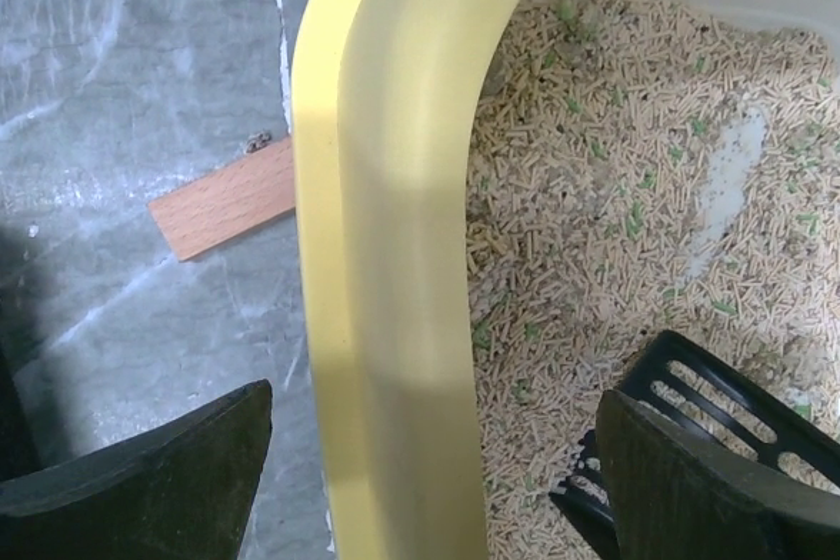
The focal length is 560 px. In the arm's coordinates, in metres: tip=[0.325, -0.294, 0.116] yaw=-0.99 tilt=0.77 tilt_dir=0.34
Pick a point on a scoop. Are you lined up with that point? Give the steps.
Scoop: pixel (722, 415)
Where the gripper would land if it went straight down: (432, 398)
Offset right in the picture ≈ 0.143 m
Offset up in the picture ≈ -0.032 m
Picture right, in the arm's axes = (cos(yaw), sin(yaw)) = (cos(-0.99), sin(-0.99)) = (0.549, -0.836)
Picture up, in the arm's axes = (-sin(yaw), cos(yaw)) = (0.836, 0.549)
Move = offset right × picture right + offset up × picture up = 0.143 × (0.549, -0.836) + (-0.032) × (0.836, 0.549) = (0.052, -0.137) m
Target = tip + move = (0.325, -0.294) + (0.052, -0.137) = (0.377, -0.431) m
Length of the move = √(0.052² + (-0.137)²) = 0.147 m
Lined up (within 0.02 m)? 0.147 ≥ 0.02, so no
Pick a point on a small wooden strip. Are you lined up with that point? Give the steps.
Small wooden strip: pixel (222, 202)
Where the gripper would land if it went straight down: (432, 398)
Offset right in the picture ≈ -0.067 m
Offset up in the picture ≈ 0.057 m
Picture right, in the arm's axes = (cos(yaw), sin(yaw)) = (cos(-0.99), sin(-0.99)) = (0.549, -0.836)
Picture up, in the arm's axes = (-sin(yaw), cos(yaw)) = (0.836, 0.549)
Move = offset right × picture right + offset up × picture up = -0.067 × (0.549, -0.836) + 0.057 × (0.836, 0.549) = (0.011, 0.087) m
Target = tip + move = (0.325, -0.294) + (0.011, 0.087) = (0.336, -0.207) m
Length of the move = √(0.011² + 0.087²) = 0.088 m
Lined up (within 0.02 m)? 0.088 ≥ 0.02, so no
